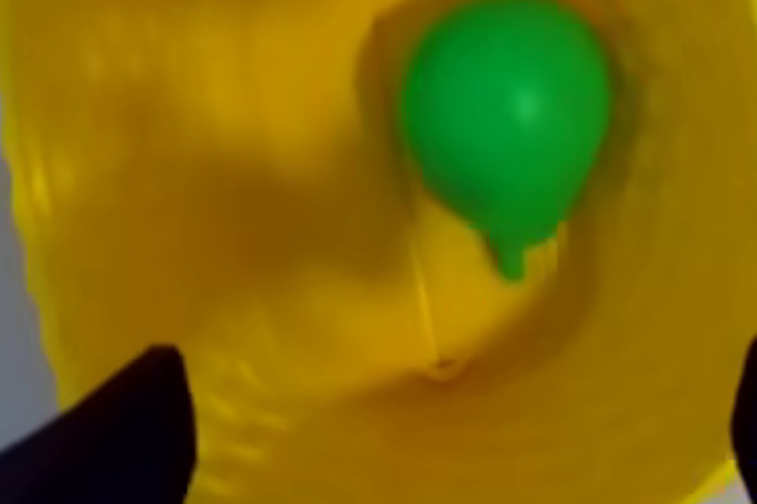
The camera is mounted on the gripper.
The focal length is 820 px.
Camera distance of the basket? 23.3 cm
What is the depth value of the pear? 23.2 cm
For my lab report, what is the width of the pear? 6.6 cm
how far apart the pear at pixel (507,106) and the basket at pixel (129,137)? 11.4 cm
